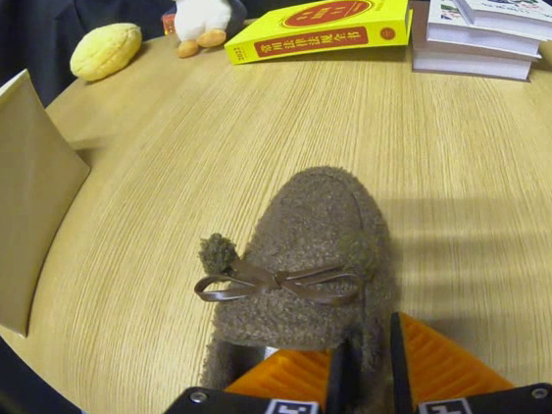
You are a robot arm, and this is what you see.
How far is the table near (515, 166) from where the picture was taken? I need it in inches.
about 8.7 in
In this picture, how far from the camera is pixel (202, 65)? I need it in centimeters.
about 48.4 cm
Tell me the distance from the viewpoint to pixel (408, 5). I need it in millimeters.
about 340 mm
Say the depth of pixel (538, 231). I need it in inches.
about 7.1 in
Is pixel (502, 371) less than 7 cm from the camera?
no
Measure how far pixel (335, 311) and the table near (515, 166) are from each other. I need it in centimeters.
about 22.5 cm
